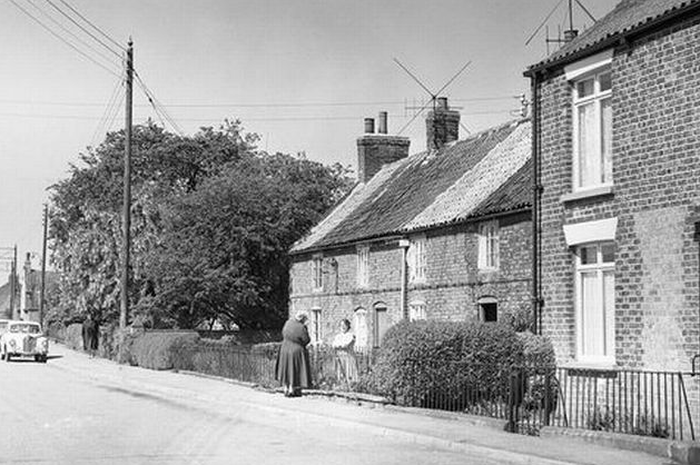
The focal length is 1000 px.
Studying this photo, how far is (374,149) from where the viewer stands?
1678 inches

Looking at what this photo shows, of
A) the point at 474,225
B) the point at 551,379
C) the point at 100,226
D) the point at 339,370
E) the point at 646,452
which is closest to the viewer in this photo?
the point at 646,452

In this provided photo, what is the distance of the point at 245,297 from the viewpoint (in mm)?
41791

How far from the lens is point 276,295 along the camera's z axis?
43854mm

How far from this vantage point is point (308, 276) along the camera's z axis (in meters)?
38.9

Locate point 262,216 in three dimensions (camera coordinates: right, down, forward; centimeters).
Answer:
(-367, -67, 4178)

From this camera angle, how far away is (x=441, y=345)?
17.3 metres

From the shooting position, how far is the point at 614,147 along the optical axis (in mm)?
16173

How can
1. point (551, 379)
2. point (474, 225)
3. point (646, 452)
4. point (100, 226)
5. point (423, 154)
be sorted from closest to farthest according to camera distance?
point (646, 452), point (551, 379), point (474, 225), point (423, 154), point (100, 226)

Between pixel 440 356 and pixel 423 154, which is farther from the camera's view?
pixel 423 154

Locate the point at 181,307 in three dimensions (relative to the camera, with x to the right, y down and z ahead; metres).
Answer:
(-7.10, 3.18, 42.30)

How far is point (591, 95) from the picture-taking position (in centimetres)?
1738

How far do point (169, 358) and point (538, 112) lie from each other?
60.0 ft

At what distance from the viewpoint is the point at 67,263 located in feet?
164

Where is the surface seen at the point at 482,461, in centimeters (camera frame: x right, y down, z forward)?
(165, 285, 1232)

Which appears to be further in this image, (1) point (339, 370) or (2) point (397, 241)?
(2) point (397, 241)

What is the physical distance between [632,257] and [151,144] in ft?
152

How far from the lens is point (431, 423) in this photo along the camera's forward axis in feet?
51.7

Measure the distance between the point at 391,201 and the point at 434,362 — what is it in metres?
18.6

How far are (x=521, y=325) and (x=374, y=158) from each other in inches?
860

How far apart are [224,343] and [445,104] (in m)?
13.2

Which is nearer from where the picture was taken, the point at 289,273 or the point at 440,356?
the point at 440,356

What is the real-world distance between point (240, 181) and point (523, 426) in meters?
29.1
